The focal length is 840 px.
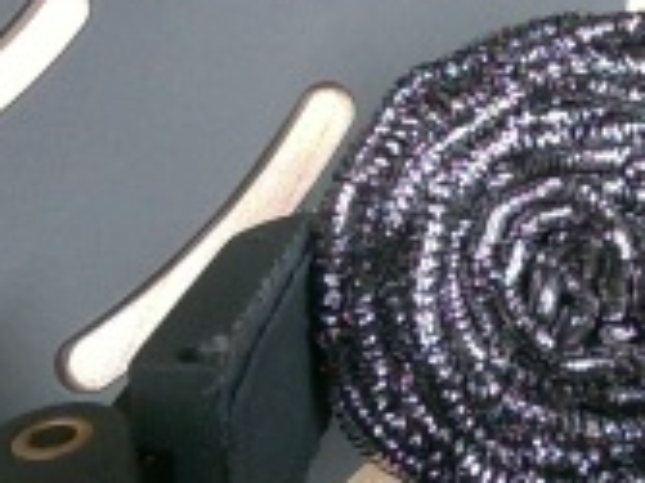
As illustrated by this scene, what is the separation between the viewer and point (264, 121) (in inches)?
5.00

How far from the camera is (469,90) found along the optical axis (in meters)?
0.072

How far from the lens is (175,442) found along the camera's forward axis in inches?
2.72

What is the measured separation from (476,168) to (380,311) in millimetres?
15

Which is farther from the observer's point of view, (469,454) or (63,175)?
(63,175)

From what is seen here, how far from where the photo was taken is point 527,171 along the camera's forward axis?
0.230ft

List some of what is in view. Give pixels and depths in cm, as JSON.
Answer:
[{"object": "steel scourer", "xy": [581, 268], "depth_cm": 6.8}]

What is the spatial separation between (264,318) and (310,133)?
0.181 ft

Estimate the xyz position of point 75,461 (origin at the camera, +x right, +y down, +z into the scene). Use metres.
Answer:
(-0.018, 0.016, 0.067)

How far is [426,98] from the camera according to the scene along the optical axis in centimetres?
7.4

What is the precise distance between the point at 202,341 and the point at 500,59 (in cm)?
3.5

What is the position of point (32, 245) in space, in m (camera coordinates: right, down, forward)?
(-0.040, 0.000, 0.130)

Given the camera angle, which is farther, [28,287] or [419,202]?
[28,287]

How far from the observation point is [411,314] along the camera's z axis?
73 mm

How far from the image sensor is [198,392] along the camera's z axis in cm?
6.8

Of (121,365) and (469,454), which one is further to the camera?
(121,365)

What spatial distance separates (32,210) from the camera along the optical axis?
13.0 centimetres
